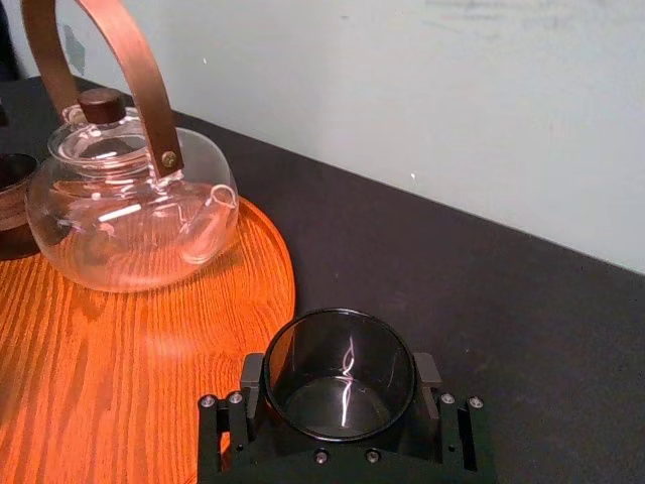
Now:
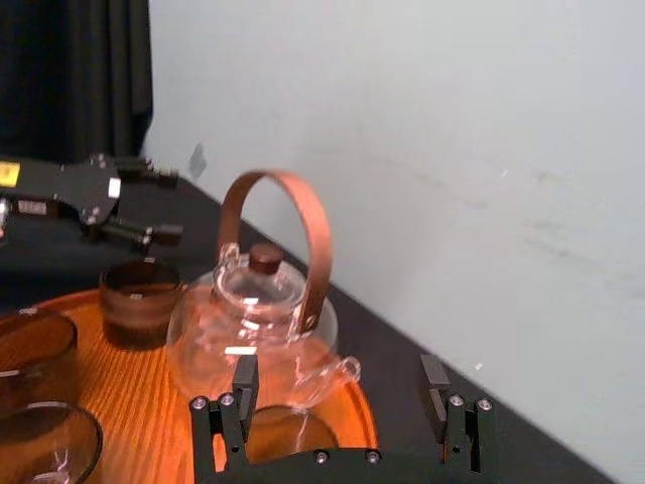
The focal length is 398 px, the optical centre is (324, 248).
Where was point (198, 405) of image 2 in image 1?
on the gripper
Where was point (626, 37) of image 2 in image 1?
out of view
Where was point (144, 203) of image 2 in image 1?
[21, 110]
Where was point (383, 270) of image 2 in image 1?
[295, 105]
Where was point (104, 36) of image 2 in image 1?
out of view
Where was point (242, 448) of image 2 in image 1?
on the gripper
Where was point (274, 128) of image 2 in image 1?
out of view
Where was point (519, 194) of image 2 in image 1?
out of view
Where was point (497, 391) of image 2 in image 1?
[436, 198]
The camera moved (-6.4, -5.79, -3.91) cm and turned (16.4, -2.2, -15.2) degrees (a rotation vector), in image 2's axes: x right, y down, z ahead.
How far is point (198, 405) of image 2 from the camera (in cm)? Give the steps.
In image 1: it moves with the camera, so can't triangulate
Depth: about 14.9 cm
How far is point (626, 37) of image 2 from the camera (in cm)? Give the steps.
In image 1: out of view, so can't triangulate
Depth: about 29.9 cm
